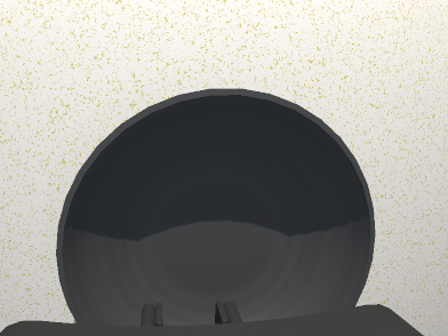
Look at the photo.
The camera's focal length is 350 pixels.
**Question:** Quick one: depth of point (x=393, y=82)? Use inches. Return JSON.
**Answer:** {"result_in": 8.3}

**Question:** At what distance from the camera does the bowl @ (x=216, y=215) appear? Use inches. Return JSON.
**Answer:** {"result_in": 7.6}

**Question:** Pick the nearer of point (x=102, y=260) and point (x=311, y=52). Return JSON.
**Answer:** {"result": "point (x=102, y=260)"}

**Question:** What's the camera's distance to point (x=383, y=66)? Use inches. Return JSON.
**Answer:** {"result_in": 8.2}

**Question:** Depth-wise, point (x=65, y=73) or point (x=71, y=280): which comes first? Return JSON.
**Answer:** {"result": "point (x=71, y=280)"}

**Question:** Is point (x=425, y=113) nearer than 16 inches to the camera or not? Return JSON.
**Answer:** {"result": true}

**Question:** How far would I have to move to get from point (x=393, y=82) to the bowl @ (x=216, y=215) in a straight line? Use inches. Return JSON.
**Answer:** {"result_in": 5.7}

